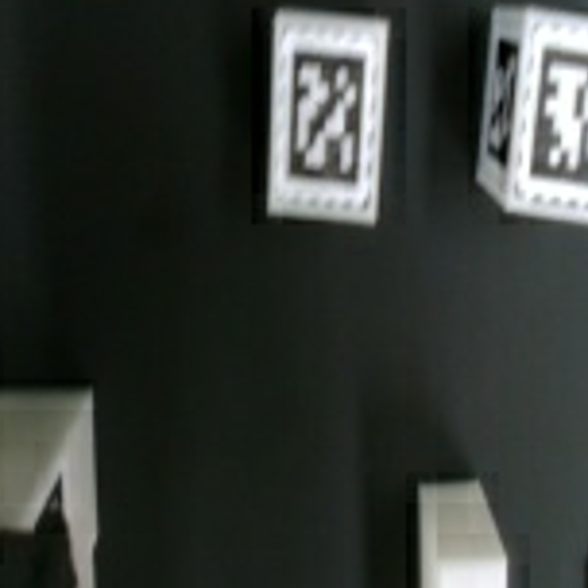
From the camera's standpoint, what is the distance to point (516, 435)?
0.211m

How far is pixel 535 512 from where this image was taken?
8.45 inches

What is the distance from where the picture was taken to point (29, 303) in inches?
8.10

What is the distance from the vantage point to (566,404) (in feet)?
0.685

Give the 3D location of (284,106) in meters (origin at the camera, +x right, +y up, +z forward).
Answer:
(-0.003, 0.029, 0.166)

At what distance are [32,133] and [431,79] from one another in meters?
0.129

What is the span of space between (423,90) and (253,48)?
2.17 inches

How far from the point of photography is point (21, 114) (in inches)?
7.74

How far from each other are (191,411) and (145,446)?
0.018 meters

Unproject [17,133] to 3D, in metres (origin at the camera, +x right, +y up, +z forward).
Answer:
(-0.090, 0.029, 0.198)

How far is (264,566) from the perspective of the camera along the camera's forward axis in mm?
218

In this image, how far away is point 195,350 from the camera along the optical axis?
20.7cm

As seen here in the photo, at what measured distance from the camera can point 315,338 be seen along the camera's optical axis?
207 mm

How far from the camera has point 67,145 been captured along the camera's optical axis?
198 mm

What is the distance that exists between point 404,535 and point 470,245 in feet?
0.202

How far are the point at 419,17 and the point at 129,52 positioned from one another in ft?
0.303

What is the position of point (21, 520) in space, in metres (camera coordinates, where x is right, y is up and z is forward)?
(-0.069, -0.032, 0.157)

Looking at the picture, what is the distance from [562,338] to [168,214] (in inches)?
5.25
